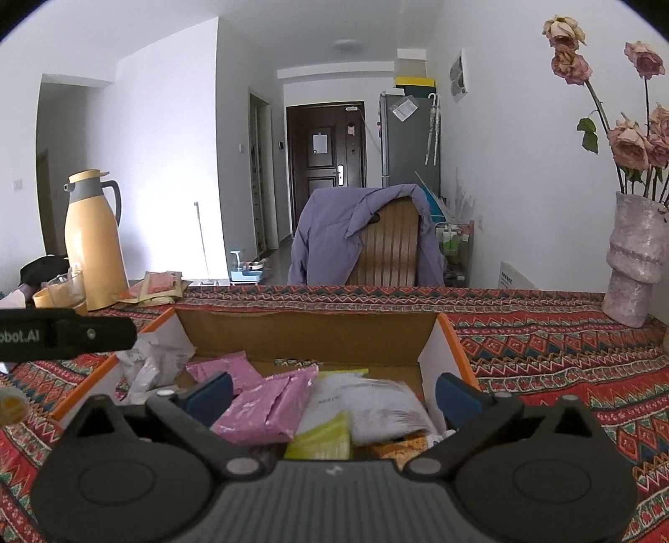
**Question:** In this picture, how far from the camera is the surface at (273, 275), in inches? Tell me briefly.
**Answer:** Maybe 123.5 in.

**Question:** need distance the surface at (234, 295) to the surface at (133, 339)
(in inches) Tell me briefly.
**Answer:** About 18.0 in, straight-line.

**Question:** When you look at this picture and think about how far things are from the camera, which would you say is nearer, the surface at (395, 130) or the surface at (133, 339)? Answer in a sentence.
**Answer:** The surface at (133, 339) is closer to the camera.

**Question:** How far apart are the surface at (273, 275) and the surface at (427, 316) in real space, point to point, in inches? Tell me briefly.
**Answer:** Around 115.0 in, point to point.

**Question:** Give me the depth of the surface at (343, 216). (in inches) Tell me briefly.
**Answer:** 43.5 in or so.

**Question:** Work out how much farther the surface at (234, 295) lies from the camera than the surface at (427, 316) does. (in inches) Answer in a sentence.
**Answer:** The gap is 10.5 in.

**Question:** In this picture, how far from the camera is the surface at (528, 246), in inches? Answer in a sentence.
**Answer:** The camera is 42.2 in from the surface at (528, 246).

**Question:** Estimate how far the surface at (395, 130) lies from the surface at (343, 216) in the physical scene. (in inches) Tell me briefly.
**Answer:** Somewhere around 79.5 in.

